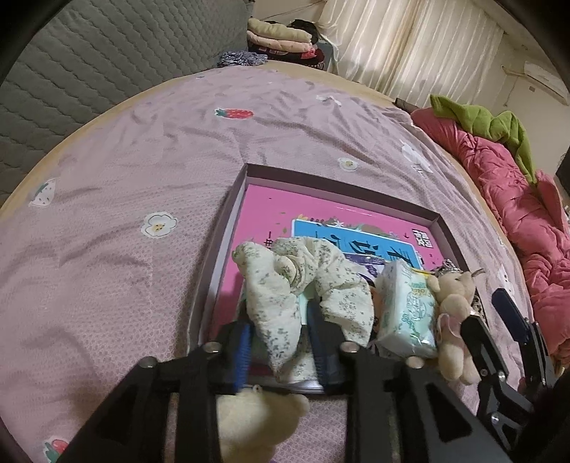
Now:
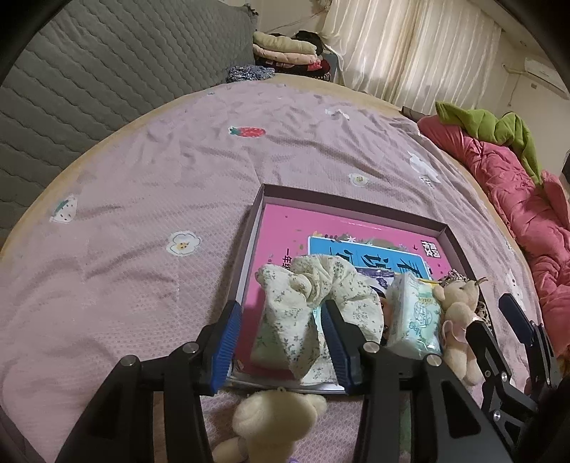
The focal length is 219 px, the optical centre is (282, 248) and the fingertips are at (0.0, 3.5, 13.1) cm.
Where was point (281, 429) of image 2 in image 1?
[259, 432]
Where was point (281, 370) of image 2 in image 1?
[260, 365]
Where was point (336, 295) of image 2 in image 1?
[321, 282]
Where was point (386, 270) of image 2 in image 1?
[376, 257]
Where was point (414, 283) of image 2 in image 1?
[407, 272]
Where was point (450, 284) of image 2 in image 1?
[445, 275]
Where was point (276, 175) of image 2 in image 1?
[261, 157]
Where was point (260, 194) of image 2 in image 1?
[243, 175]
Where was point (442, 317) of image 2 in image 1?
[437, 309]
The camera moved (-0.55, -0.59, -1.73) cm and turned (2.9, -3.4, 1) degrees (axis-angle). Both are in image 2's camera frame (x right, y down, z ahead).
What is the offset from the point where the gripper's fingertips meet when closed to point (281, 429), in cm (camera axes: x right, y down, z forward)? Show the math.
Same point in image 1: (259, 432)
Lens distortion: significant, but it mostly cancels in the depth
With the camera's turn undone = (259, 432) rotated by (-2.9, 3.4, -1) degrees = (275, 451)
Shift in y = 451 - 429 = 22 px
Pixels from centre = 451 - 248 = 203 px
Depth = (focal length * move down - pixels from centre * move ahead) / shift = (219 * (-0.59) - 203 * (-1.73)) / 22 = (-129.21 - (-351.19)) / 22 = 221.98 / 22 = 10.1 cm
Right of the camera ~ -0.1 cm
Down from the camera ~ 11.2 cm
From the fingertips = (right, down, depth) - fingertips = (-0.1, 11.2, 10.1) - (0.0, 3.5, 13.1) = (-0.1, 7.7, -3.0) cm
If I closed now, would that point be between the fingertips? no
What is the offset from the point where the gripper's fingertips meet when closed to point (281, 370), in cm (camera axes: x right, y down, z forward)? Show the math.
Same point in image 1: (260, 365)
Lens distortion: too large to triangulate
Depth by eye ~ 14.3 cm
Right of the camera ~ 0.0 cm
Down from the camera ~ 8.9 cm
From the fingertips = (right, down, depth) - fingertips = (0.0, 8.9, 14.3) - (0.0, 3.5, 13.1) = (0.0, 5.4, 1.2) cm
If I closed now, would that point be between the fingertips? no
